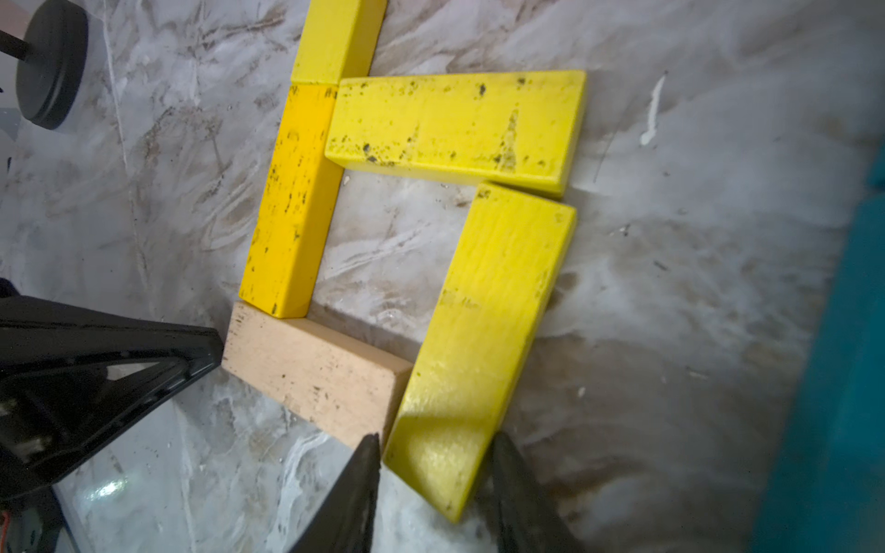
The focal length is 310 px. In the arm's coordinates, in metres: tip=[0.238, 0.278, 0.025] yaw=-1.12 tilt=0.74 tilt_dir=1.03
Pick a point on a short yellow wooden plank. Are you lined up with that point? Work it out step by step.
Short yellow wooden plank: pixel (478, 326)
Spot straight below the gripper: (437, 451)
Gap right in the picture ≈ 0.014 m
Gap up in the picture ≈ 0.036 m
Picture right, in the arm's axes = (cos(yaw), sin(yaw)) = (cos(-1.12), sin(-1.12)) = (0.436, -0.900)
Picture up, in the arm's axes = (-sin(yaw), cos(yaw)) = (0.900, 0.436)
Move = gap right × picture right + gap up × picture up = 0.014 × (0.436, -0.900) + 0.036 × (0.900, 0.436) = (0.039, 0.003) m
Goal = tip + move = (0.238, 0.278) + (0.039, 0.003) = (0.277, 0.281) m
Distance to move = √(0.039² + 0.003²) = 0.039 m
Lined up (within 0.02 m)? 0.039 ≥ 0.02, so no
